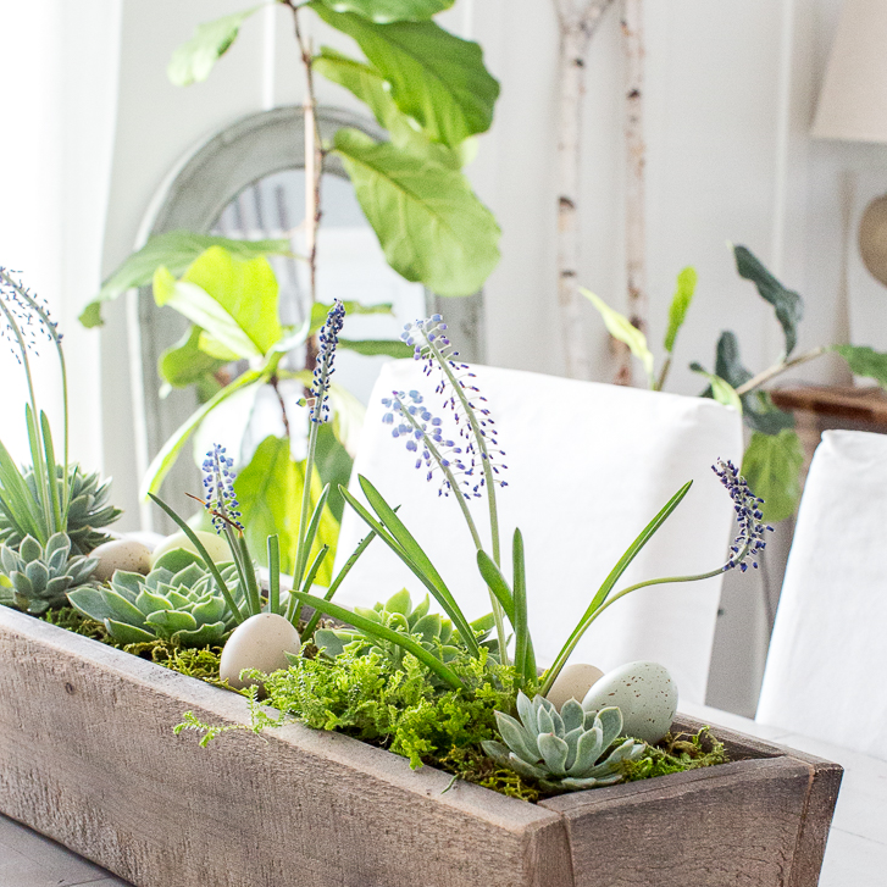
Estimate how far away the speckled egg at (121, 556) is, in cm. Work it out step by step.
Endpoints: (93, 573), (152, 562)
True span ≈ 4.3 cm
Span in the image = √((152 - 93)² + (573 - 562)²) = 60 px
Focal length ≈ 1670 px
Distance = focal length × true span / span in the image = 1670 × 4.3 / 60 = 119.7 cm
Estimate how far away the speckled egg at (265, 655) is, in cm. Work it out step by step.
Endpoints: (219, 671), (299, 637)
True span ≈ 5.1 cm
Span in the image = √((299 - 219)² + (671 - 637)²) = 87 px
Distance = focal length × true span / span in the image = 1670 × 5.1 / 87 = 97.9 cm
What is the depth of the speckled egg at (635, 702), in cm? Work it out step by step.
Endpoints: (590, 686), (668, 731)
True span ≈ 4.6 cm
Span in the image = √((668 - 590)² + (731 - 686)²) = 90 px
Distance = focal length × true span / span in the image = 1670 × 4.6 / 90 = 85.4 cm
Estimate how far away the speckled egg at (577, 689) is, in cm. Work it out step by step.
Endpoints: (594, 665), (557, 709)
True span ≈ 3.1 cm
Span in the image = √((594 - 557)² + (709 - 665)²) = 57 px
Distance = focal length × true span / span in the image = 1670 × 3.1 / 57 = 90.8 cm
